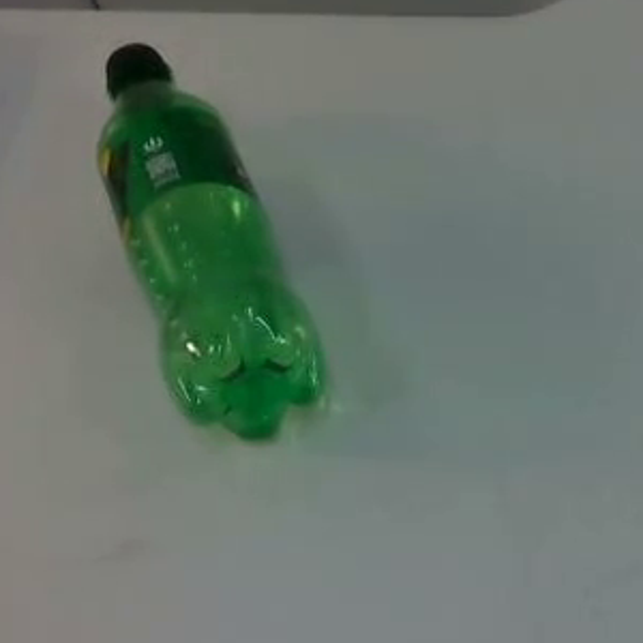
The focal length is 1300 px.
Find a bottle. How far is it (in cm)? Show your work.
Pixel: (238, 337)
Edge pixels: (133, 267), (263, 212)
Apparent span = sqrt((263 - 133)^2 + (267 - 212)^2) = 141 px
Actual span ≈ 5.8 cm
Distance from the camera = focal length * actual span / apparent span = 1300 * 5.8 / 141 = 53.5 cm
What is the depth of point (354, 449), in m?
0.52
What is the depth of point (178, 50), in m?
0.71
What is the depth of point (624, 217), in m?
0.61
